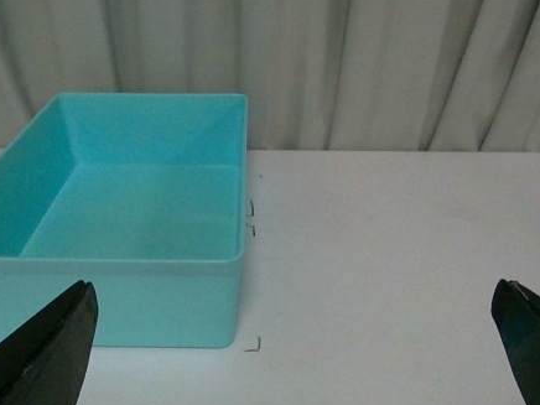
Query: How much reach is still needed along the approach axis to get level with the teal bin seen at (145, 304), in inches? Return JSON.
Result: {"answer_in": 7.6}
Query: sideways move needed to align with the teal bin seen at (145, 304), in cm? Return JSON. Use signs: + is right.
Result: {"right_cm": -8.1}
